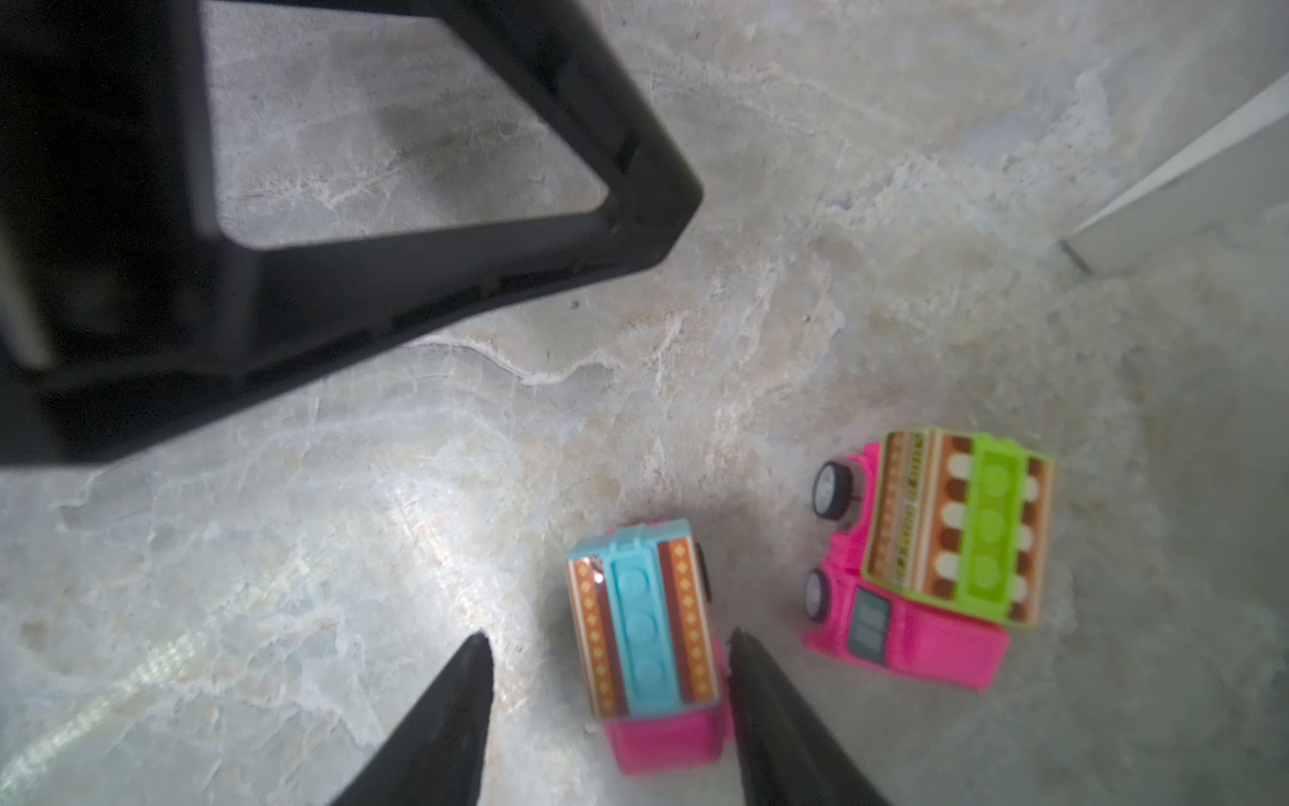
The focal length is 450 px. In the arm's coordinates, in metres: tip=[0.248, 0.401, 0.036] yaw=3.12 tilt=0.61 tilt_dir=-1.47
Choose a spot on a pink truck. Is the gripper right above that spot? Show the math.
Pink truck: at (879, 631)
Where the gripper would land: (604, 660)
Gap right in the image ≈ 0.053 m
Gap up in the image ≈ 0.008 m
Image right, in the arm's axes = (cos(yaw), sin(yaw)) = (cos(3.12), sin(3.12)) = (-1.000, 0.022)
Image up, in the arm's axes = (-sin(yaw), cos(yaw)) = (-0.022, -1.000)
Move = gap right × image right + gap up × image up = 0.053 × (-1.000, 0.022) + 0.008 × (-0.022, -1.000) = (-0.053, -0.007) m
Target = tip + move = (0.248, 0.401) + (-0.053, -0.007) = (0.195, 0.394) m
Distance to move = √((-0.053)² + (-0.007)²) = 0.053 m
Lined up (within 0.02 m)? 0.053 ≥ 0.02, so no
